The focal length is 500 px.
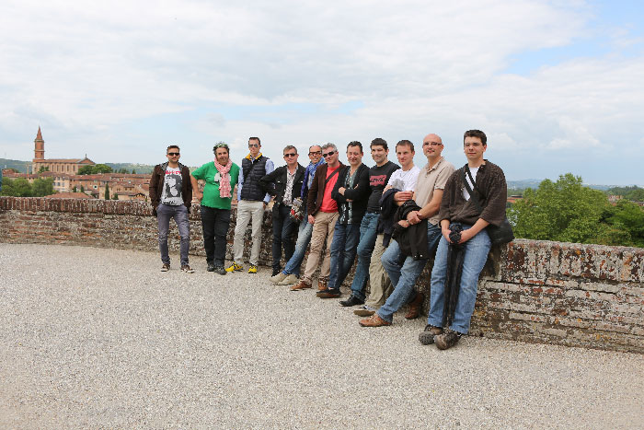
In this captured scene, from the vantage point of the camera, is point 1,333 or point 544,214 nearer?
point 1,333

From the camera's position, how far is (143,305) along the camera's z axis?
18.9 ft

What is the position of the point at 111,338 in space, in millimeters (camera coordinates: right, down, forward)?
(-1947, 1142, 4594)

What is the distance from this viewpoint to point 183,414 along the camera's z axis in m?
3.21

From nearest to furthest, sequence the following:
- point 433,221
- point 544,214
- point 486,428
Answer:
1. point 486,428
2. point 433,221
3. point 544,214

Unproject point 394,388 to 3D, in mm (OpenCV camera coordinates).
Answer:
(536, 1283, 3680)

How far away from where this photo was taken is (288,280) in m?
6.99

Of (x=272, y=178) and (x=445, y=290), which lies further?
(x=272, y=178)

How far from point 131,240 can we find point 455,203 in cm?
705

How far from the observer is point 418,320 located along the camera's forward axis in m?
5.37

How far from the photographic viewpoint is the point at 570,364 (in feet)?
13.9

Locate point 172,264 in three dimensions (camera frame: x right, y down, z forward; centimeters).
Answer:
(-251, 83, 832)

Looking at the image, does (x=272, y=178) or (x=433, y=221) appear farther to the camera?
(x=272, y=178)

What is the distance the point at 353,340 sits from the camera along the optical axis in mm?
4703

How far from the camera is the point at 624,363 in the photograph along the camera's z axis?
428cm

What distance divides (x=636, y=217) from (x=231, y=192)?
44.0m

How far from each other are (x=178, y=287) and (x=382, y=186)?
121 inches

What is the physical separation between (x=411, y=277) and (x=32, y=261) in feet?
21.6

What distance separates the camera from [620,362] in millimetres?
4293

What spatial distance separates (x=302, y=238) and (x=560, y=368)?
3.69 m

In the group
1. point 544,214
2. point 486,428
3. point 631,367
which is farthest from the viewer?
point 544,214

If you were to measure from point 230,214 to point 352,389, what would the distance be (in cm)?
525

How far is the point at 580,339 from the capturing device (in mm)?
4570
